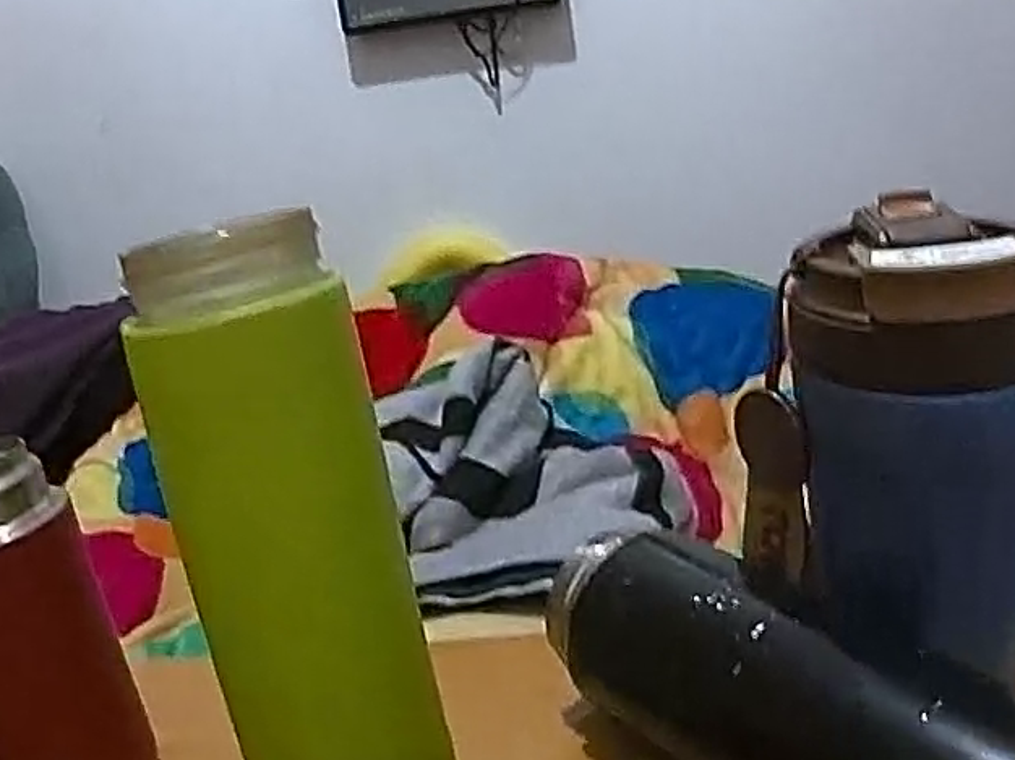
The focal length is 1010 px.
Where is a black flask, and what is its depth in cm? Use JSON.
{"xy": [879, 733], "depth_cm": 21.1}
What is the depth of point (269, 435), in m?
0.249
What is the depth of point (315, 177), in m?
1.892
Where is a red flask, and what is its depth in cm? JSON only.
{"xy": [28, 636], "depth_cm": 29.6}
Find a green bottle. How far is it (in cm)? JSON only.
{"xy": [295, 538], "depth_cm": 26.0}
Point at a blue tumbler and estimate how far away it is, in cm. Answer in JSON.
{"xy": [928, 473], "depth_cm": 23.9}
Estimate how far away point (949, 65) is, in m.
1.589
